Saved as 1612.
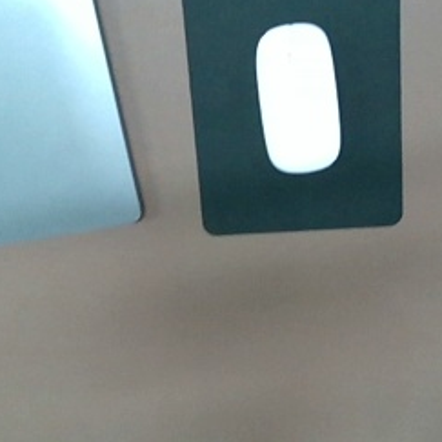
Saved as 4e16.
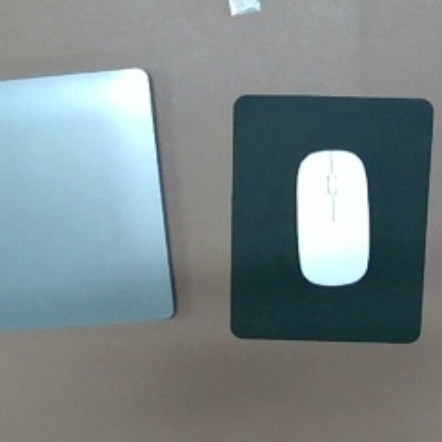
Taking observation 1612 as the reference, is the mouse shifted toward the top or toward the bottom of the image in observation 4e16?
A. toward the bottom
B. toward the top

A

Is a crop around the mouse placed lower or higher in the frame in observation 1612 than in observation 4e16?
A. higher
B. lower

A

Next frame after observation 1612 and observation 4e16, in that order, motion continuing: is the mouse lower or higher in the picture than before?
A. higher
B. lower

B

